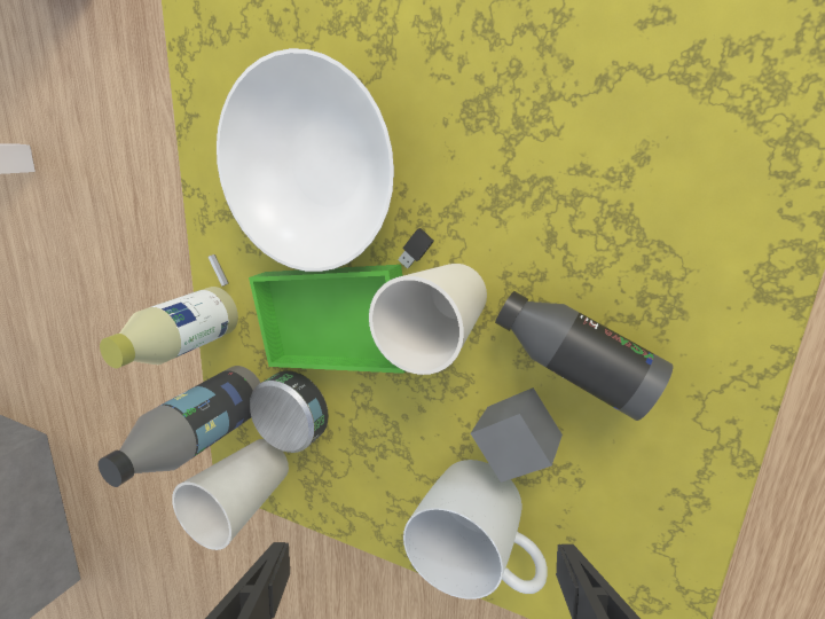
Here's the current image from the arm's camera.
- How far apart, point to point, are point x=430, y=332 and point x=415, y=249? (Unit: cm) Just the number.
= 7.6
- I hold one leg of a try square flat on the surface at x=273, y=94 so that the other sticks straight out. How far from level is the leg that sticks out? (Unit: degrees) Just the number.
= 45
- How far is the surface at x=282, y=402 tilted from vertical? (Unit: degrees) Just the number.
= 90
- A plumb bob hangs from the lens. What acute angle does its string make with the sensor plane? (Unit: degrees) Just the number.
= 59
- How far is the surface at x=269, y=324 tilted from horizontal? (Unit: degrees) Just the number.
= 89
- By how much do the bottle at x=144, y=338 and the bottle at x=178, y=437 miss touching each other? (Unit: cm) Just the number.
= 3.9
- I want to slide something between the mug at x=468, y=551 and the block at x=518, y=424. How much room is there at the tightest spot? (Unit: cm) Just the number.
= 2.4
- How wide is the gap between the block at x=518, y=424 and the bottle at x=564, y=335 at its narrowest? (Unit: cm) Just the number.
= 3.8
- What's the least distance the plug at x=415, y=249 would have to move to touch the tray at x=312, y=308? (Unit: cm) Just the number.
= 0.4
